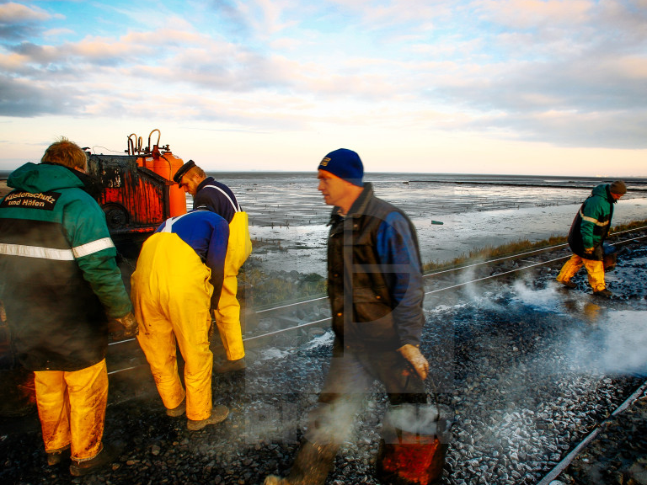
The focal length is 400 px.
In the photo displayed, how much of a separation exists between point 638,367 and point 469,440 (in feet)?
8.88

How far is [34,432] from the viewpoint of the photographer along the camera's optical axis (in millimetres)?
3283

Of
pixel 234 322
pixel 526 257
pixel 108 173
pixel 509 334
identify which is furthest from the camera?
pixel 526 257

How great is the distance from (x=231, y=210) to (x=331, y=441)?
2.19m

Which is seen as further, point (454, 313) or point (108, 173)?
point (108, 173)

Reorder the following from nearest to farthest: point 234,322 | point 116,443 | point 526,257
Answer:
point 116,443
point 234,322
point 526,257

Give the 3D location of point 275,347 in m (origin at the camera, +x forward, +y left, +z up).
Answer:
(4.92, 0.58, -1.31)

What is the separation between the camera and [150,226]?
7.49m

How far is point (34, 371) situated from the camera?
2686 millimetres

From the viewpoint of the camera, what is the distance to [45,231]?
2567 millimetres

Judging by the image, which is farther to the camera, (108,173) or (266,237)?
(266,237)

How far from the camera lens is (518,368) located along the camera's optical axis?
424 centimetres

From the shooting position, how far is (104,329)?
2854mm

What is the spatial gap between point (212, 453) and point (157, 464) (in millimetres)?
376

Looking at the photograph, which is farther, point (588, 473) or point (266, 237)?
point (266, 237)

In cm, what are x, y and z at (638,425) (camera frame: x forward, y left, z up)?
(313, -271, -157)

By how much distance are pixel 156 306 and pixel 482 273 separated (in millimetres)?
7615

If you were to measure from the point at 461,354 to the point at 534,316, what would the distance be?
2.11m

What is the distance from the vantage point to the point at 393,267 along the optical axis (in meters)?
2.29

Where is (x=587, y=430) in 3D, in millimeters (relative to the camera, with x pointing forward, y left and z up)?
(3117, -2240, -1595)

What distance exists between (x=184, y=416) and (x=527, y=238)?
16.8m

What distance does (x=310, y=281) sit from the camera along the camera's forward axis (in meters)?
8.12

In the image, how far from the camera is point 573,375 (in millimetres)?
4063
